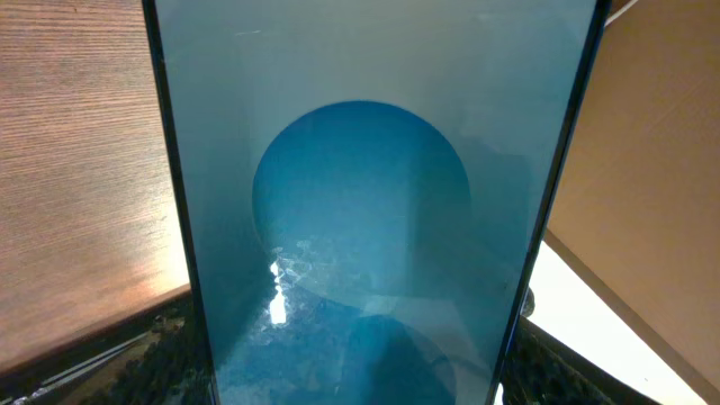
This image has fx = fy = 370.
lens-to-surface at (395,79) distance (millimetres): 65
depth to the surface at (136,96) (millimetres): 208
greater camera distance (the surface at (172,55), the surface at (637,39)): surface at (637,39)
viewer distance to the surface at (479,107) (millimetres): 67
